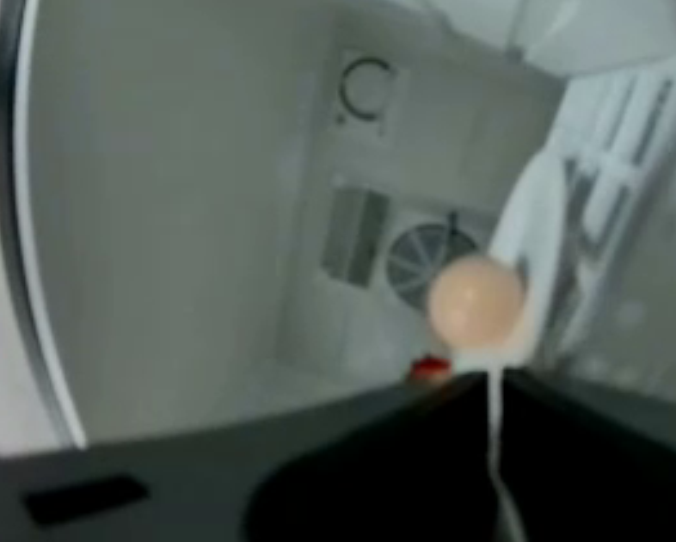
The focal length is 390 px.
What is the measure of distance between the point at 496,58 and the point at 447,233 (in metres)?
0.14

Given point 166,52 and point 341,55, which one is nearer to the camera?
point 166,52

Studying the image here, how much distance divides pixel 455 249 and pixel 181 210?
0.18 meters

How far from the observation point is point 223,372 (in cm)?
32.8

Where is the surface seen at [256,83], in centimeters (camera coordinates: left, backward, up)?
(5.2, -21.9, 10.5)

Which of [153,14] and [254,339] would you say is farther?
[254,339]

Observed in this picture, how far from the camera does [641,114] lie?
82mm

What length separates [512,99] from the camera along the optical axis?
0.23 m

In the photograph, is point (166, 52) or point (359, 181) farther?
point (359, 181)

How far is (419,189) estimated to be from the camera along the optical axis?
0.28 m

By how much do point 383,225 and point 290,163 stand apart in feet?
0.28

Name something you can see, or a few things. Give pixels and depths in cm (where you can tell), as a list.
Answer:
- plate [537,225]
- egg [476,298]: 14.7 cm

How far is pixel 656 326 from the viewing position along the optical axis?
261 mm

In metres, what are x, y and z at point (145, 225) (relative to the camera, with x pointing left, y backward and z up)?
(0.095, -0.197, 0.019)

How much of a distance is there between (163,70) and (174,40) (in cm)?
1.4

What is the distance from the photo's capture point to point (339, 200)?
0.32 meters

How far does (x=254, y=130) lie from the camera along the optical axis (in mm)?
240

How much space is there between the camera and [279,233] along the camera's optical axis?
1.088 feet
